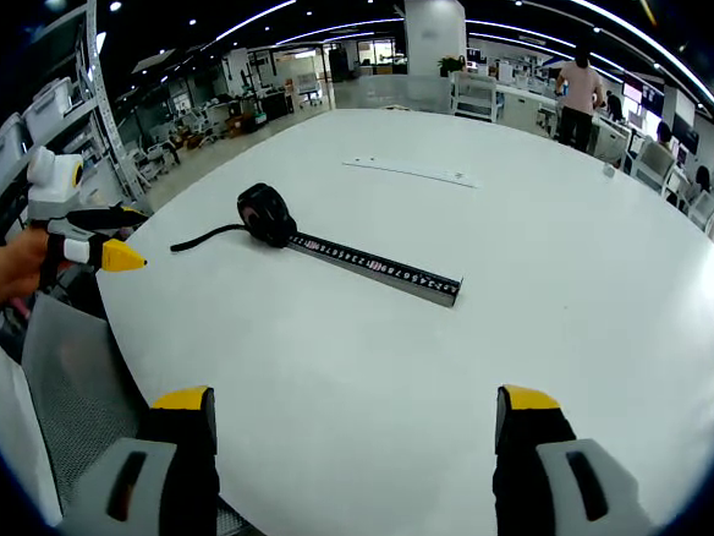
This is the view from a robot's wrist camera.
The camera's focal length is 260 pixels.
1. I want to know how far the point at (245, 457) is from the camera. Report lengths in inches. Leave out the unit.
6.7
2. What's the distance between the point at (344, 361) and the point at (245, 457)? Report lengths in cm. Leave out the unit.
13.6
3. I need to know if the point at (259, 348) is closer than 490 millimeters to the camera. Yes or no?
yes
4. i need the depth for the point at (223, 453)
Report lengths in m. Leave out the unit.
0.172
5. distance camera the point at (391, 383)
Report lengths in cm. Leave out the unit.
21.6
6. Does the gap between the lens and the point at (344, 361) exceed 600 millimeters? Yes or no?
no
